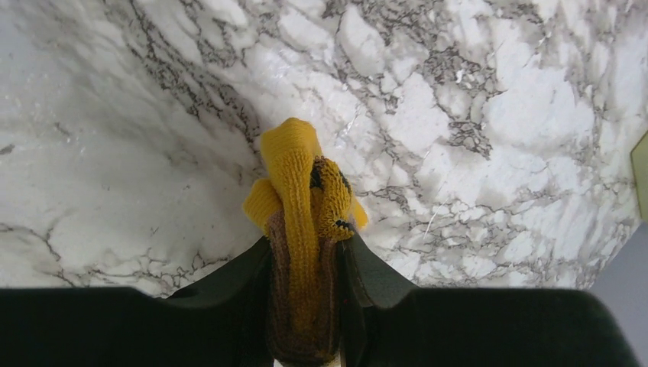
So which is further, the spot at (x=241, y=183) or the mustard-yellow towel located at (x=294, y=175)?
spot at (x=241, y=183)

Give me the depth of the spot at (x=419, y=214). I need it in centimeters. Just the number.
26.7

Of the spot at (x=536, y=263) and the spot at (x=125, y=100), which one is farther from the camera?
spot at (x=536, y=263)

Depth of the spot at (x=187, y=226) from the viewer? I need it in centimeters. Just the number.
17.3

